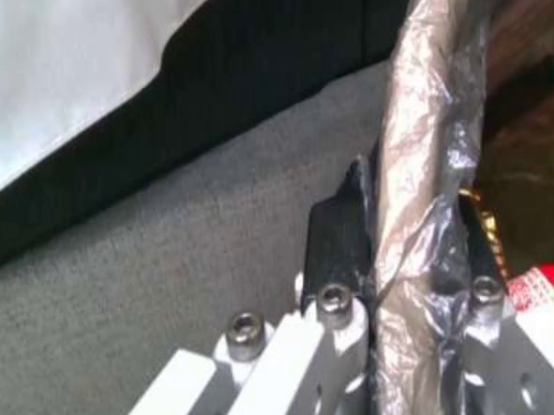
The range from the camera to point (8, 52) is 0.15 m.
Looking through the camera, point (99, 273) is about 0.25 m away.
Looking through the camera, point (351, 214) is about 0.12 m away.
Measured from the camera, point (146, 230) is 0.25 m away.
